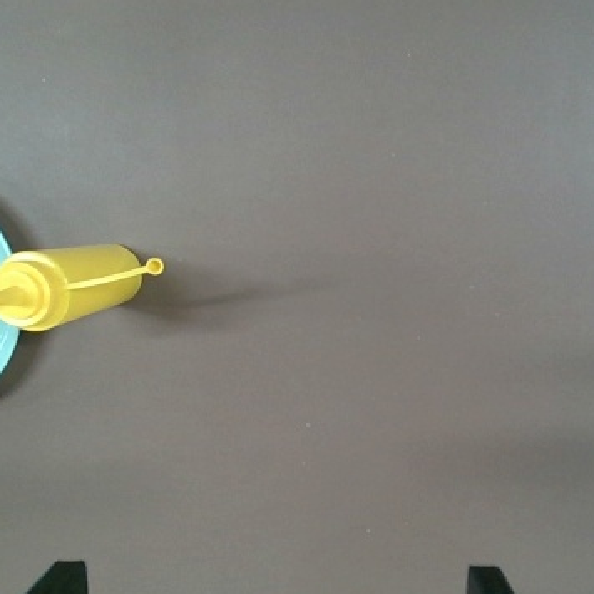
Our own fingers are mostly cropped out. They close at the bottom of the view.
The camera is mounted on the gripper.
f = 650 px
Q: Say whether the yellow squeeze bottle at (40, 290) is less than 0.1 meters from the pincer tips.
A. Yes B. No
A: B
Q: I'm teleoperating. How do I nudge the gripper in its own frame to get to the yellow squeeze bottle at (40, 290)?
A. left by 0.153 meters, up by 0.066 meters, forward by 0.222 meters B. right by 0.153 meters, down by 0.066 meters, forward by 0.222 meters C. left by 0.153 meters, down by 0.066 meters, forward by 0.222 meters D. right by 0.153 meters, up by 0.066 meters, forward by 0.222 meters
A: A
